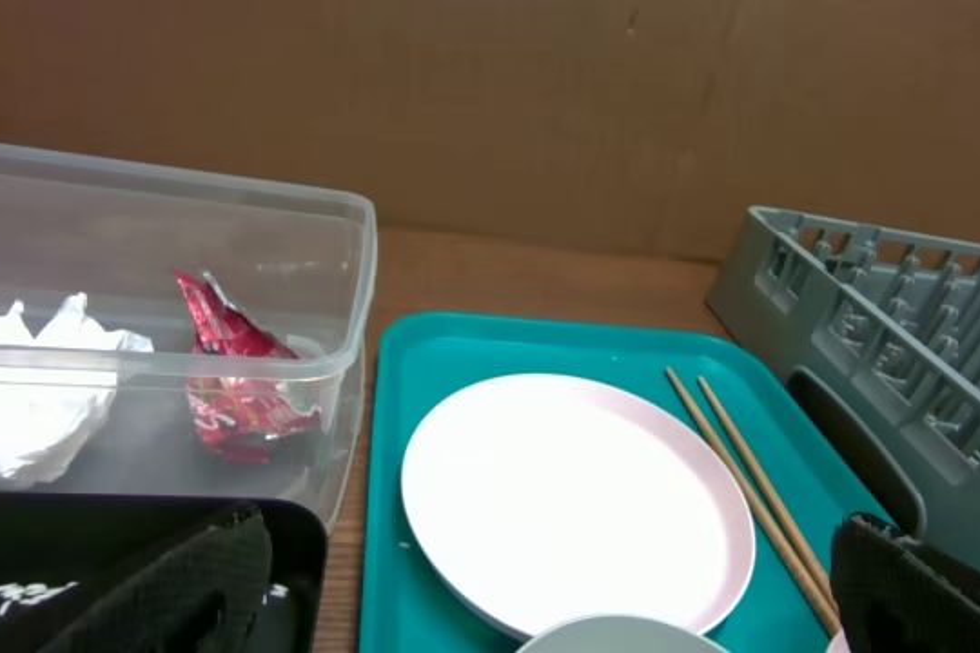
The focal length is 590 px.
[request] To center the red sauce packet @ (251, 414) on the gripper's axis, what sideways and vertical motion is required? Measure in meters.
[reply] left: 0.116 m / down: 0.057 m
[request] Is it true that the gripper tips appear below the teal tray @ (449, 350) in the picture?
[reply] yes
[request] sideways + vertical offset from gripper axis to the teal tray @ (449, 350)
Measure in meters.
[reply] left: 0.075 m / down: 0.129 m
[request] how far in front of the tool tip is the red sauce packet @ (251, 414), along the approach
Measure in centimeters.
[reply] 11.7 cm
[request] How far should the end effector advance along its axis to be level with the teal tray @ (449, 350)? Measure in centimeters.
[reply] 30.3 cm
